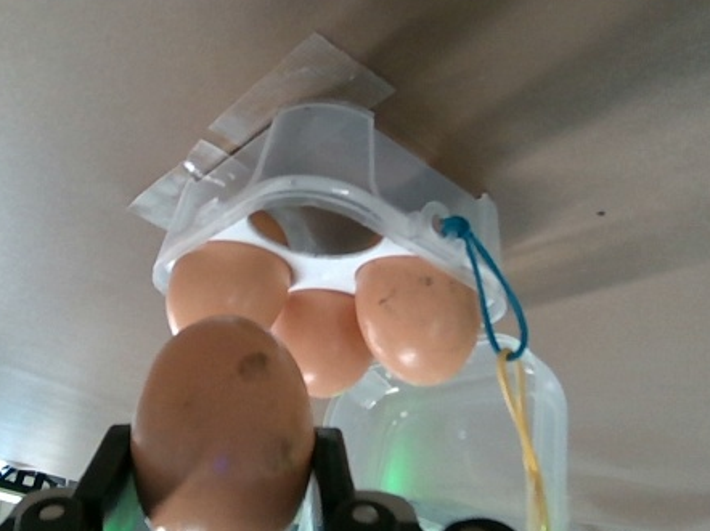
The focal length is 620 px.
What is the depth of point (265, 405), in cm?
13.7
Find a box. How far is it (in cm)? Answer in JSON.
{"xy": [314, 193], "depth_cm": 17.0}
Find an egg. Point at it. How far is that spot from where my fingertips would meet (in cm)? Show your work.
Where the fingertips would meet: at (227, 461), depth ≈ 16.4 cm
Egg: at (224, 438), depth ≈ 13.1 cm
Ahead = object depth - fingertip depth = 13.1 - 16.4 = -3.3 cm
Right of the fingertips ≈ 0.1 cm
Down from the fingertips ≈ -1.7 cm
Total distance = √(ahead² + right² + down²) = √((-3.3)² + 0.1² + (-1.7)²) = 3.7 cm
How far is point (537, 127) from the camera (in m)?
0.181
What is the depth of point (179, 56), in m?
0.185
